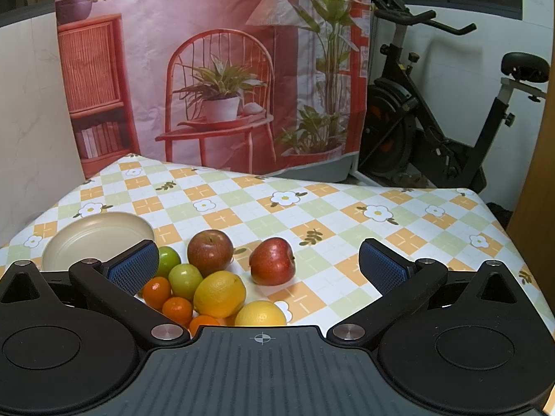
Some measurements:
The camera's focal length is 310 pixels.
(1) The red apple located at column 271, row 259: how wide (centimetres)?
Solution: 5.7
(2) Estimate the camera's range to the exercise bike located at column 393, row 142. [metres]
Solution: 1.410
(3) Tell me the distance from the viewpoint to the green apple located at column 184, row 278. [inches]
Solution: 14.0
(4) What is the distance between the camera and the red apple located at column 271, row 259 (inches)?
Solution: 14.5
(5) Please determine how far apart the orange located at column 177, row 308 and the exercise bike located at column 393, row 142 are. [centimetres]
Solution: 135.3
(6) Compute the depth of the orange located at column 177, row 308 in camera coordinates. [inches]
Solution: 12.9
